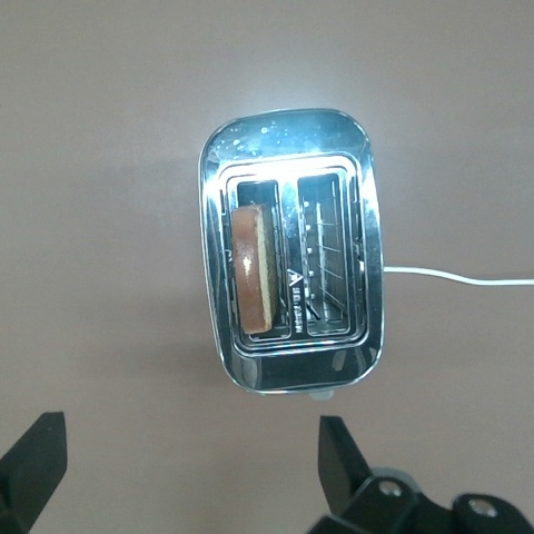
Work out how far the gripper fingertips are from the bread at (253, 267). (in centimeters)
Measured at the fingertips, my distance to the bread at (253, 267) is 18 centimeters.
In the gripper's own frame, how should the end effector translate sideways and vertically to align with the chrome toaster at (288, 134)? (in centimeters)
The in-plane displacement from the gripper axis to the chrome toaster at (288, 134) amounts to 7 centimeters to the right and 15 centimeters up.
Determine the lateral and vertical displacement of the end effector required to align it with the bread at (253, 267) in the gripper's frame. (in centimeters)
To line the gripper up with the bread at (253, 267) in its own frame, it should move 3 centimeters to the right and 4 centimeters up.
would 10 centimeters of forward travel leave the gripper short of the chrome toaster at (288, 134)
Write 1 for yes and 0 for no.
1
